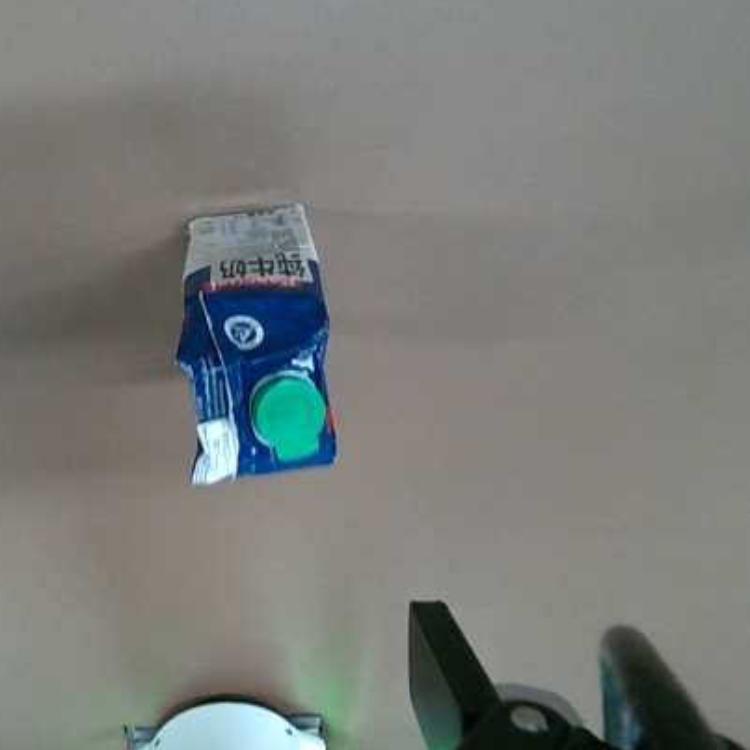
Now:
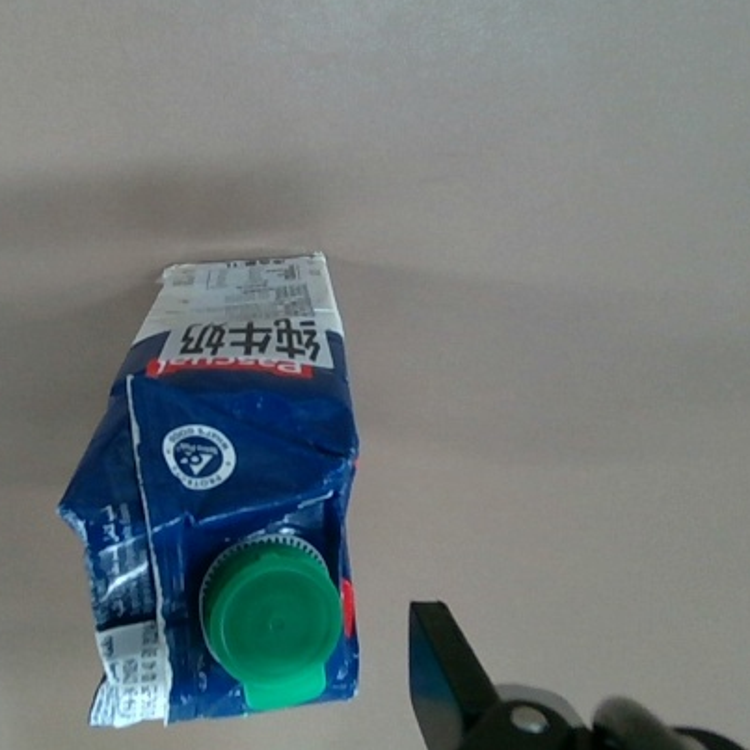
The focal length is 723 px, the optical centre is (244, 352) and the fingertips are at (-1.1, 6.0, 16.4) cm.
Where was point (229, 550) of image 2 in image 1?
[263, 379]
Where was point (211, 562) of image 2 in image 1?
[254, 386]
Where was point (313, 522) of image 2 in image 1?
[307, 364]
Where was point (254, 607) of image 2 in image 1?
[279, 408]
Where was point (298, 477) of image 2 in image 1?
[297, 339]
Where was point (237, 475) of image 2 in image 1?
[265, 340]
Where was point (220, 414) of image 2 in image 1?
[252, 309]
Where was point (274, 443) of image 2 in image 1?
[283, 323]
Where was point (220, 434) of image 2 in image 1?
[254, 320]
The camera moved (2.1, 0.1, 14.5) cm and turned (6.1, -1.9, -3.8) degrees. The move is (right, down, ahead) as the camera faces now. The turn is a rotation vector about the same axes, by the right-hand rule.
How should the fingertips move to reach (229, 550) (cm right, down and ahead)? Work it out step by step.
In image 1: (263, 379)
Lens distortion: small
Without the rotation = (263, 379) rotated by (-6.1, 1.9, 3.8) degrees = (283, 459)
Parallax in y = 459 - 550 = -91 px
Pixels from centre = 459 - 352 = 107 px
Depth = (focal length × move down - pixels from centre × move ahead) / parallax = (723 × 0.1 - 107 × 14.5) / (-91) = (72.3 - 1551.5) / (-91) = -1479.2 / (-91) = 16.3 cm
Right of the camera = (x - centre x) × depth / focal length = (229 - 244) × 16.3 / 723 = -0.3 cm
Down from the camera = (y - centre y) × depth / focal length = (550 - 352) × 16.3 / 723 = 4.5 cm
Offset = (right, down, depth) - fingertips = (-0.3, 4.5, 16.3) - (-1.1, 6.0, 16.4) = (0.8, -1.5, -0.1) cm
If I closed now, would that point be between the fingertips? maybe
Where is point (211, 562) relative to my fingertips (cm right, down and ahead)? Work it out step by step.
In image 1: (254, 386)
Lens distortion: small
Without the rotation = (254, 386) rotated by (-6.1, 1.9, 3.8) degrees = (273, 465)
Parallax in y = 465 - 562 = -97 px
Pixels from centre = 465 - 352 = 113 px
Depth = (focal length × move down - pixels from centre × move ahead) / parallax = (723 × 0.1 - 113 × 14.5) / (-97) = (72.3 - 1638.5) / (-97) = -1566.2 / (-97) = 16.1 cm
Right of the camera = (x - centre x) × depth / focal length = (211 - 244) × 16.1 / 723 = -0.7 cm
Down from the camera = (y - centre y) × depth / focal length = (562 - 352) × 16.1 / 723 = 4.7 cm
Offset = (right, down, depth) - fingertips = (-0.7, 4.7, 16.1) - (-1.1, 6.0, 16.4) = (0.4, -1.3, -0.3) cm
If I closed now, would that point be between the fingertips? maybe
